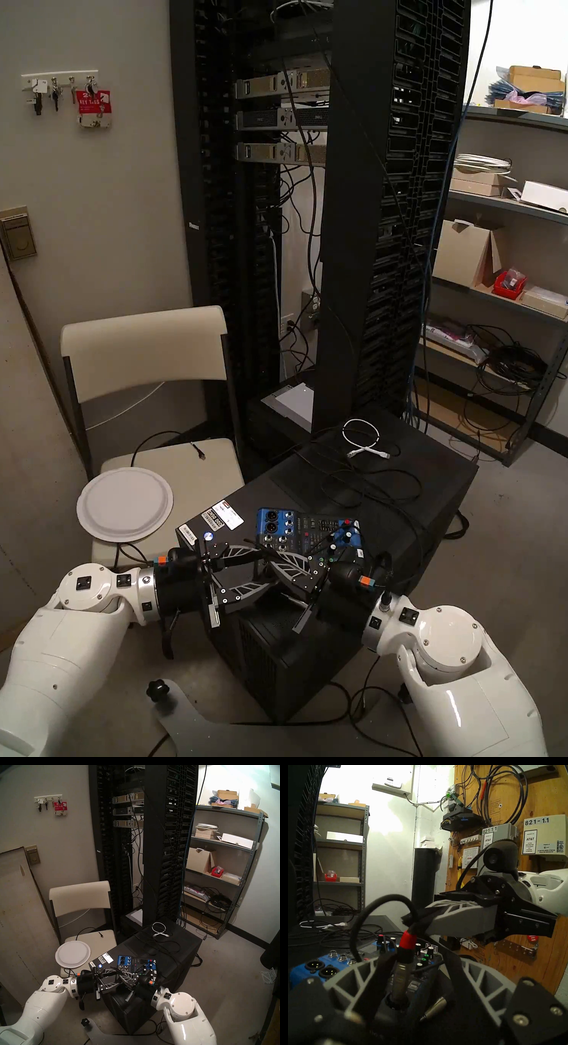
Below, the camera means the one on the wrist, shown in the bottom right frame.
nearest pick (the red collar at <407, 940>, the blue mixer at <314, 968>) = The red collar
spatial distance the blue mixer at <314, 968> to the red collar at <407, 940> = 5 inches
